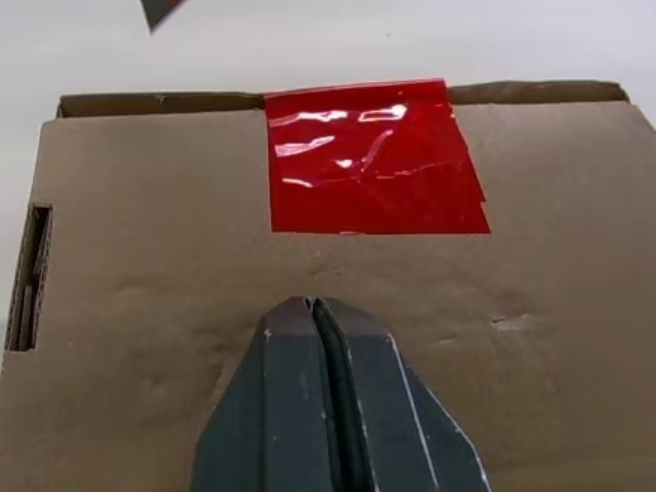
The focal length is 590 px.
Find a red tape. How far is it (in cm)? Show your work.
Position in the image: (367, 159)
Opposite edges: (268, 165), (468, 156)
Span in the image = √((468 − 268)² + (165 − 156)²) = 200 px
Physical span ≈ 4.4 cm
Distance = focal length × physical span ÷ span in the image = 590 × 4.4 ÷ 200 = 13.0 cm
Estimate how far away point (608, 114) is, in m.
0.137
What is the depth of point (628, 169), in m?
0.128
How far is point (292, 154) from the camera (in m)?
0.127
